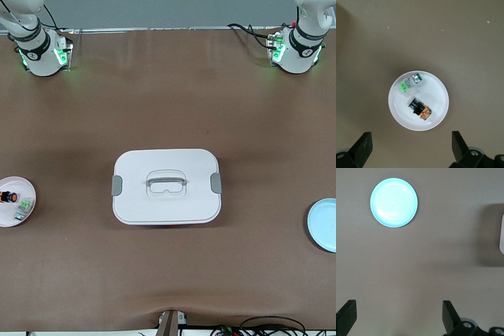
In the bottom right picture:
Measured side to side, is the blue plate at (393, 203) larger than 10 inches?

no

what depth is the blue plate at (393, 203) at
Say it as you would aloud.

twenty-three inches

